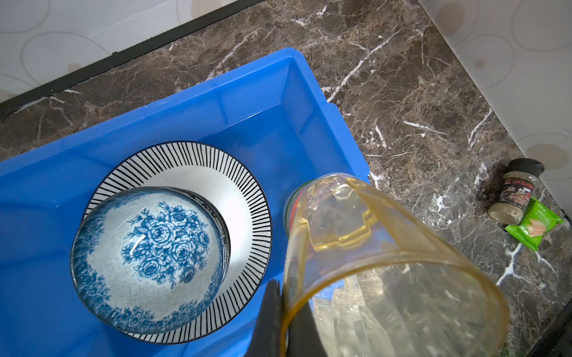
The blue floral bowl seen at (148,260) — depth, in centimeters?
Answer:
Approx. 20.2 cm
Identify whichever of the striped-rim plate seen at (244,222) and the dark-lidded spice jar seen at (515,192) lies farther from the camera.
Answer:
The dark-lidded spice jar
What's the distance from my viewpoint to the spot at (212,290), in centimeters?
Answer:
Approx. 17.6 cm
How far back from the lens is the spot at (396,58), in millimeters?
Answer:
Approx. 372 mm
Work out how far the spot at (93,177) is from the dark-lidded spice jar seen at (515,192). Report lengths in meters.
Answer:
Approx. 0.613 m
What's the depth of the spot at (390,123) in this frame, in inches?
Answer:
Approx. 13.8 in
